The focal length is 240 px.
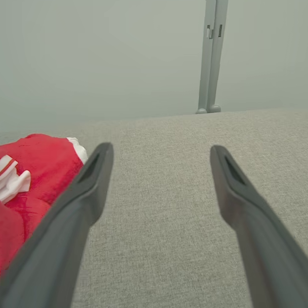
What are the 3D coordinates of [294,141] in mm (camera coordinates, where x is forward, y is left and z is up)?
(393, -230, 20)

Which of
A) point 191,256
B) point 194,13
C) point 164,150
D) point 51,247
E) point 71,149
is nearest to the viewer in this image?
point 51,247

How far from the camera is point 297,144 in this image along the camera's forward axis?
1.274 ft

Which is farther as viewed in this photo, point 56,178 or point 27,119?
point 27,119

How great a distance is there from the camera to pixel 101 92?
70.7cm

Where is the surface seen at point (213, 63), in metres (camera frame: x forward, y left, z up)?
(0.723, -0.183, 0.277)

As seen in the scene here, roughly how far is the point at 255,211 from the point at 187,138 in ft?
1.064

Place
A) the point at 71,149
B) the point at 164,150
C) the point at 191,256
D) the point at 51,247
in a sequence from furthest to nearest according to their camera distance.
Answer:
1. the point at 164,150
2. the point at 71,149
3. the point at 191,256
4. the point at 51,247

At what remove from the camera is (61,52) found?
629 millimetres

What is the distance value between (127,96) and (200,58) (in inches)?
9.74

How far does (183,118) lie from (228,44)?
0.394m

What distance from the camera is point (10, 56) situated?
0.614 m

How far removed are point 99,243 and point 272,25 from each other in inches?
30.45

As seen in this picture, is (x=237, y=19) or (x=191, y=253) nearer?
(x=191, y=253)

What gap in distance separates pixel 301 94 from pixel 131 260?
34.44 inches

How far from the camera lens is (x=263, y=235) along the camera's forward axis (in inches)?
2.75

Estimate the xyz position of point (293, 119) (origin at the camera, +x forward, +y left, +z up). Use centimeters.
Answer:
(46.0, -26.8, 6.7)

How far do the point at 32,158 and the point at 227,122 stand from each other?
1.076 ft

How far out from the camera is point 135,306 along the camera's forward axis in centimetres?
19.7

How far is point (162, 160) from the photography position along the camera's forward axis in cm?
33.8

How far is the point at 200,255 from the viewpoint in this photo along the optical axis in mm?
229

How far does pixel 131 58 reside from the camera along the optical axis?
670mm

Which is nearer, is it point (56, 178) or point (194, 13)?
point (56, 178)
